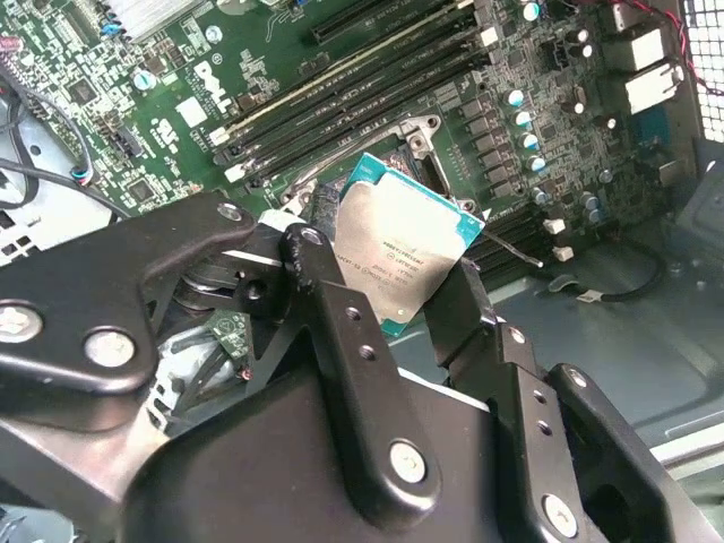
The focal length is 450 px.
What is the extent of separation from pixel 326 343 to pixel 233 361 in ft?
0.941

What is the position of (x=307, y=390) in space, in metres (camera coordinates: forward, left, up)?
(0.073, 0.009, -0.020)

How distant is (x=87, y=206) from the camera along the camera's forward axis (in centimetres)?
28.3

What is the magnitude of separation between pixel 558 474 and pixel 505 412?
0.016 m

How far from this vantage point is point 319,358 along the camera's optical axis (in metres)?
0.080

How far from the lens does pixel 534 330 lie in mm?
264

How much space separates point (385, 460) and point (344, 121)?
0.725 feet

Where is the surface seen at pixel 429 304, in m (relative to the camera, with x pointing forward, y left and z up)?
(0.149, -0.023, -0.012)

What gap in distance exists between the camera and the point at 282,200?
270 mm

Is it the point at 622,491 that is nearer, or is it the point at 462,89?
the point at 622,491

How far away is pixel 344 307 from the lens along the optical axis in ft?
0.284

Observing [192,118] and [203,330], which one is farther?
[203,330]

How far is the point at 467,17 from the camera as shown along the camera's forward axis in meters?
0.222

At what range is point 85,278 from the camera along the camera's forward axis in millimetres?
66

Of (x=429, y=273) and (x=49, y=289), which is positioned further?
(x=429, y=273)

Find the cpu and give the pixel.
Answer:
[410,243]

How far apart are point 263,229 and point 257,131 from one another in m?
0.151

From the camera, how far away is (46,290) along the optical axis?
0.061m
